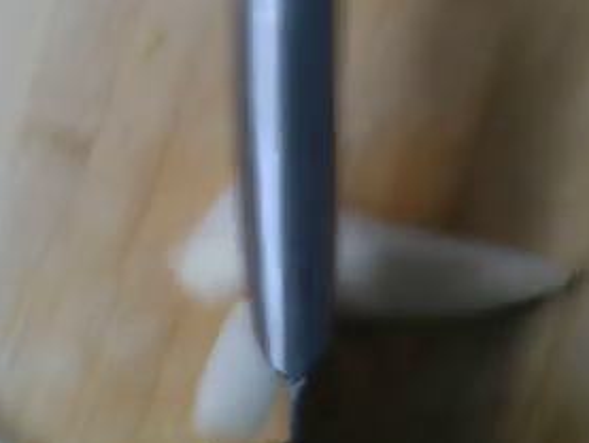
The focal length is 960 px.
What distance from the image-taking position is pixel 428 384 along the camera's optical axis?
274mm

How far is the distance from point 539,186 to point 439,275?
0.04m

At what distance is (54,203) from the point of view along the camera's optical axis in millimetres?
268

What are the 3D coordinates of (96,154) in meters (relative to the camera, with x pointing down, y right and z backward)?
(-0.018, -0.054, -0.265)

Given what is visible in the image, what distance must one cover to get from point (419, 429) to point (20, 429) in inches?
4.52

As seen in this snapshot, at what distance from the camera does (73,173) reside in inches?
10.48

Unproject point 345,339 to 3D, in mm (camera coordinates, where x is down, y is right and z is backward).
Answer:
(34, 15, -273)

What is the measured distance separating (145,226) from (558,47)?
0.401 ft

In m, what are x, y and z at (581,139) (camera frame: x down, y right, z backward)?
(-0.022, 0.078, -0.259)

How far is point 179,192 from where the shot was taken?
0.873 ft

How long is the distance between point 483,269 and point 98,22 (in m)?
0.12

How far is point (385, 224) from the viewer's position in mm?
263

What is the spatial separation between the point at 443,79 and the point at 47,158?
0.11 metres

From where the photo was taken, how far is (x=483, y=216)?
265mm

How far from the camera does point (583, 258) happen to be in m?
0.27

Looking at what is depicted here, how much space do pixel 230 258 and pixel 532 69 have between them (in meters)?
0.10

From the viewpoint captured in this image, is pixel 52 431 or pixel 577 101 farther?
pixel 52 431

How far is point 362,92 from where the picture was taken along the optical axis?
26.0cm

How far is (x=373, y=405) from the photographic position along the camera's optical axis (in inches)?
10.87
